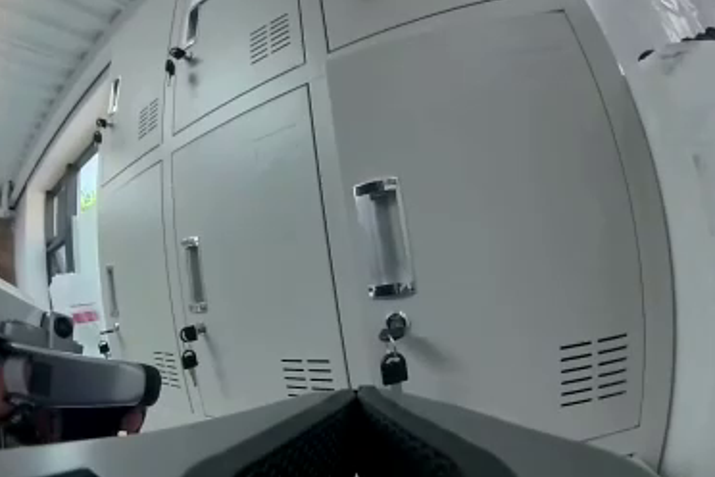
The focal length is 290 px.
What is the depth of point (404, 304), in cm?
24.8
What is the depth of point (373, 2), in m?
0.279
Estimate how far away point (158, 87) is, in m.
0.426
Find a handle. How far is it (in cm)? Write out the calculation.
Pixel: (381, 239)
Edges: (375, 179), (393, 297)
Size in the image = √((393 - 375)² + (297 - 179)²) = 119 px
True size ≈ 10.6 cm
Distance from the camera = focal length · true size / size in the image = 290 · 10.6 / 119 = 25.8 cm
